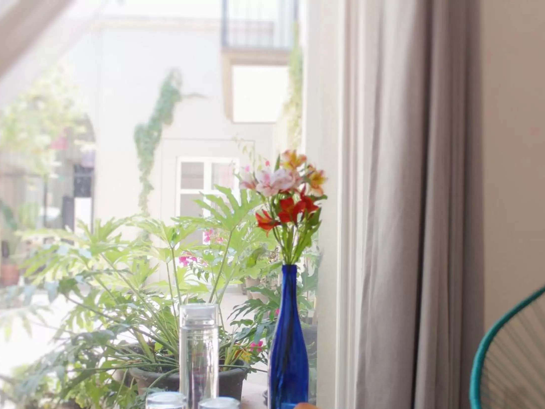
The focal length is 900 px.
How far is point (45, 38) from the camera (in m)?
1.867
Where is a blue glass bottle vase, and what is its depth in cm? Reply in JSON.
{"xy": [287, 353], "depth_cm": 189.4}
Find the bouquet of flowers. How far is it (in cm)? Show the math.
Position in the image: (287, 201)
Edges: (280, 156), (298, 260)
Span in the image = √((298 - 280)² + (260 - 156)²) = 106 px
Actual span ≈ 22.4 cm
Depth = focal length · actual span / span in the image = 900 · 22.4 / 106 = 190.2 cm
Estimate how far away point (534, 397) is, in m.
2.430
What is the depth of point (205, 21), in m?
2.329
